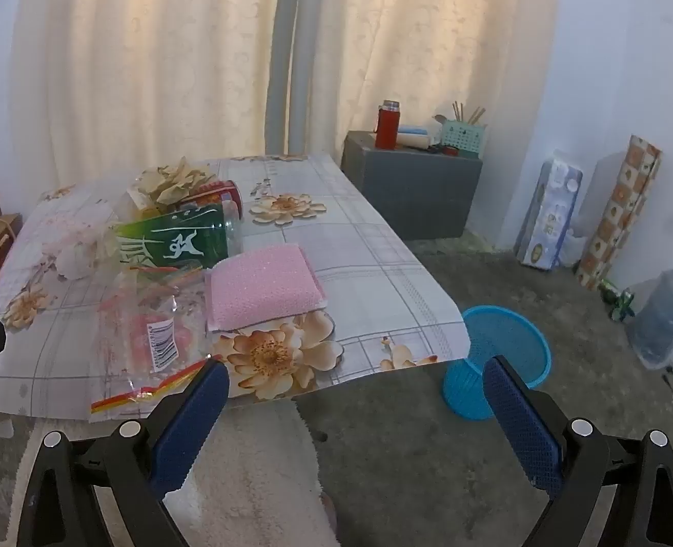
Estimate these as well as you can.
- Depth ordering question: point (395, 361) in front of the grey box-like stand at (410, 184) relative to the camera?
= Yes
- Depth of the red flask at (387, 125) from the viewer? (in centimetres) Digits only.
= 107.5
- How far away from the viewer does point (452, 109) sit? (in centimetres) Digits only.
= 116.2
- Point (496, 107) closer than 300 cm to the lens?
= Yes
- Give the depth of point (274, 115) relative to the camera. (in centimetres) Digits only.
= 111.1
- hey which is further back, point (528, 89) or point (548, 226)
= point (548, 226)
